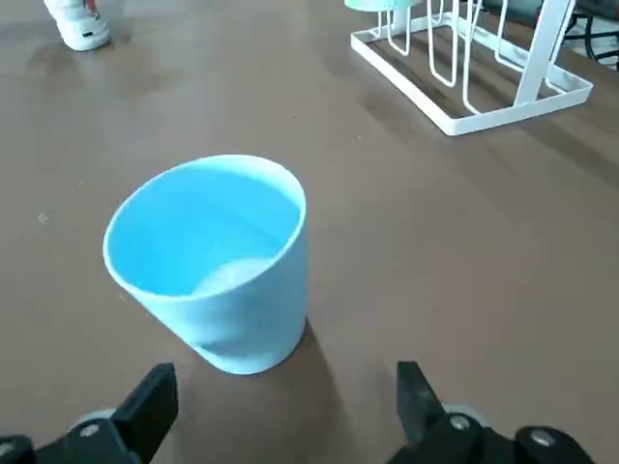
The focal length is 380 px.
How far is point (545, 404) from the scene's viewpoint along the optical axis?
16.1 centimetres

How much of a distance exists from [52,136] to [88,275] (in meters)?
0.221

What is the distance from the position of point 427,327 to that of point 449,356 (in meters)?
0.018

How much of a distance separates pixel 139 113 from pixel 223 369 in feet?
1.044

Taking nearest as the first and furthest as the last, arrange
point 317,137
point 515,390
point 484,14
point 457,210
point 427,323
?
point 515,390 < point 427,323 < point 457,210 < point 317,137 < point 484,14

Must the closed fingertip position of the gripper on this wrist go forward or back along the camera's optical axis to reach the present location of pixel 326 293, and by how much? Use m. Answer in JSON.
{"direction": "forward", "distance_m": 0.056}

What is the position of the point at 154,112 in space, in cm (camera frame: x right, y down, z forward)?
(-16.5, -12.8, 39.2)

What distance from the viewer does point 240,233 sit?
19.4 cm

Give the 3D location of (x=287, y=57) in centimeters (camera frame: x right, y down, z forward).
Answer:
(-2.8, -21.5, 45.5)

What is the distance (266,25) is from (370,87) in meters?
0.263

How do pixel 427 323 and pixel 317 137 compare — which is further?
pixel 317 137

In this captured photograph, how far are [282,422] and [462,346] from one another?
93 mm

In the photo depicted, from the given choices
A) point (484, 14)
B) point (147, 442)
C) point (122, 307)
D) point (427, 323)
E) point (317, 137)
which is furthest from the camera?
point (484, 14)

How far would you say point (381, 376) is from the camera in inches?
6.94

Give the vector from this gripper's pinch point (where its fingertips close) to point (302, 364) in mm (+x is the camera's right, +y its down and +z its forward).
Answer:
(4, 10, 29)

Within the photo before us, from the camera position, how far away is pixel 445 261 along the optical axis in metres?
0.219

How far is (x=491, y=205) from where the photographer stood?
0.246 meters

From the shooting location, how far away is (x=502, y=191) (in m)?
0.254

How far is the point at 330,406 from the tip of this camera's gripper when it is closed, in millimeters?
33

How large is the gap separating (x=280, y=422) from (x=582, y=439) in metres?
0.125

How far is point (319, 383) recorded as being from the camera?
17.7 centimetres

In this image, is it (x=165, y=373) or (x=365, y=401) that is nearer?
(x=165, y=373)

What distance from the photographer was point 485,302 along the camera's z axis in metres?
0.197

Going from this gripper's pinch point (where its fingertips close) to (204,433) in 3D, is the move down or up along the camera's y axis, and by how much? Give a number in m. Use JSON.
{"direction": "down", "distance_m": 0.035}

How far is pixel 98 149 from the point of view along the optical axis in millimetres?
351

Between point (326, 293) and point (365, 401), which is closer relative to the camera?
point (365, 401)

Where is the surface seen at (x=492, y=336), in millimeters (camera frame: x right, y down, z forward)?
(90, 51, 183)
